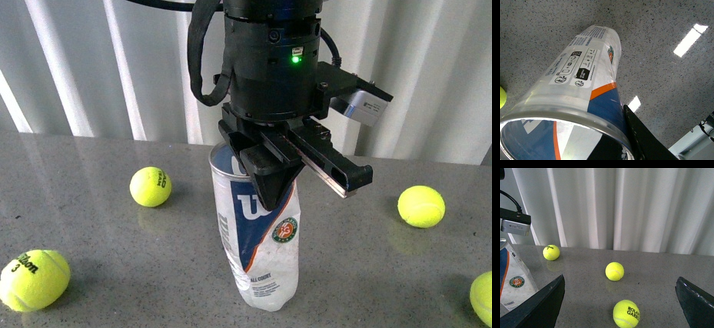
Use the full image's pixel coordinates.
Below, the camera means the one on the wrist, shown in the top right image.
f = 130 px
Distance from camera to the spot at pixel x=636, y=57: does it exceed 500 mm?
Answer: no
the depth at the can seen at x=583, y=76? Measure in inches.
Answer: Roughly 3.1 in.
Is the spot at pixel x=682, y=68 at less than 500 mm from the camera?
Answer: yes
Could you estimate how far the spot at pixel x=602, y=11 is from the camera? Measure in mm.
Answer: It's roughly 222 mm from the lens.
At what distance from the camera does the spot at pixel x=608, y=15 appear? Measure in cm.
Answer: The spot at pixel x=608, y=15 sits about 22.4 cm away.
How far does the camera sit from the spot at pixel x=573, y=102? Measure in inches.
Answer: The spot at pixel x=573, y=102 sits about 2.6 in away.
